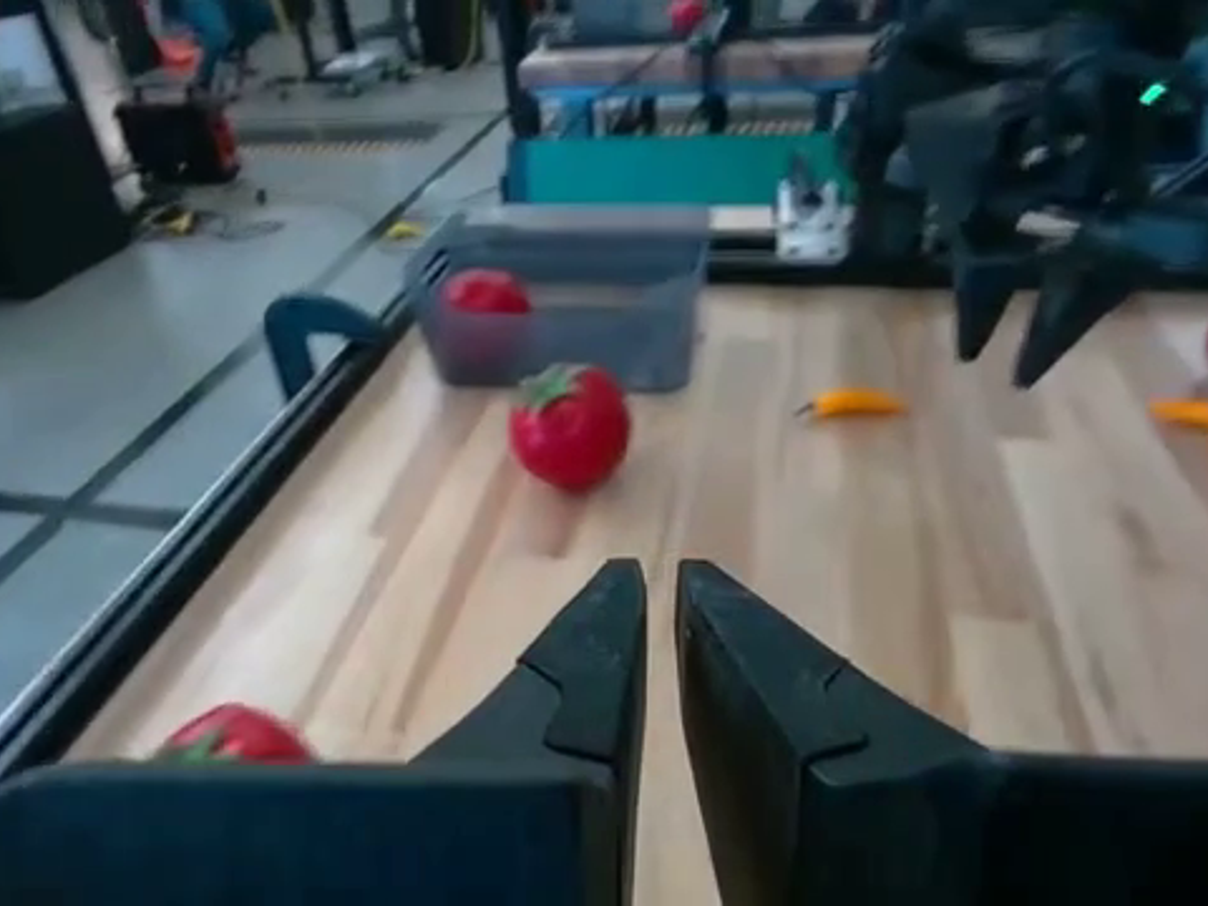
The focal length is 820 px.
grip width for the red fruit located at <572, 416>: 6.5 cm.
depth reading for the red fruit located at <572, 416>: 42.4 cm.
